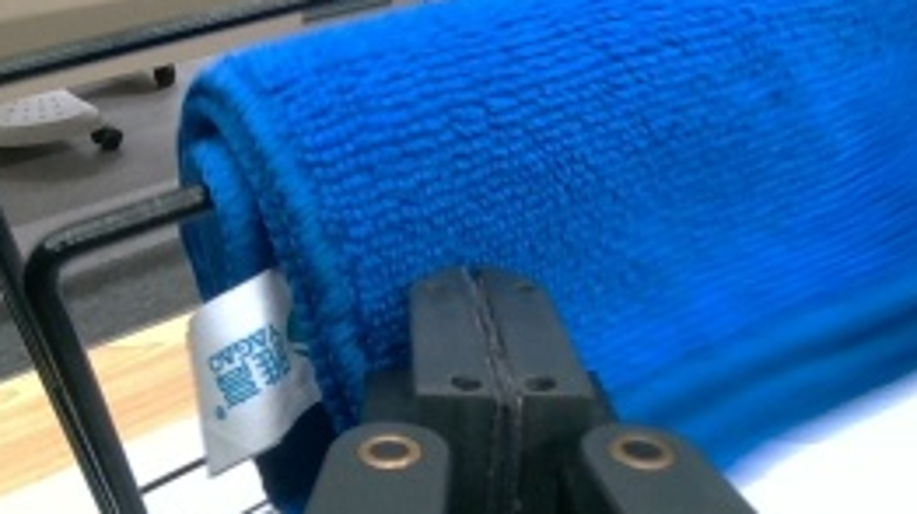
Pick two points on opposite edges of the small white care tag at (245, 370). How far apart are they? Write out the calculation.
True size ≈ 1.4 cm
Edges: (197, 385), (307, 352)
Size in the image = √((307 − 197)² + (385 − 352)²) = 115 px
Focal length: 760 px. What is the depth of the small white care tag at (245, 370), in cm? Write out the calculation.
Distance = focal length × true size ÷ size in the image = 760 × 1.4 ÷ 115 = 9.3 cm
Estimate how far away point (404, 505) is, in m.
0.061
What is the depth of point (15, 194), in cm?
158.8
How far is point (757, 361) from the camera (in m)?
0.124
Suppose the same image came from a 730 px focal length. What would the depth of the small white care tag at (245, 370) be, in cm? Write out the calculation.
Distance = focal length × true size ÷ size in the image = 730 × 1.4 ÷ 115 = 8.9 cm
